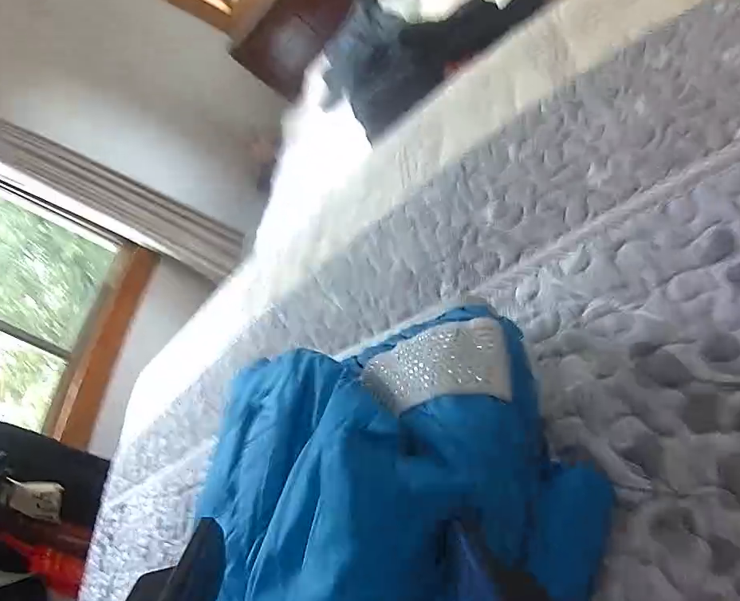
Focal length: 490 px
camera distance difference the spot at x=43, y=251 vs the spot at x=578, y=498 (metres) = 1.894
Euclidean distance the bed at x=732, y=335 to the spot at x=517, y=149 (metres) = 0.227
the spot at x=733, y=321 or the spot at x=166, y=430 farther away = spot at x=166, y=430
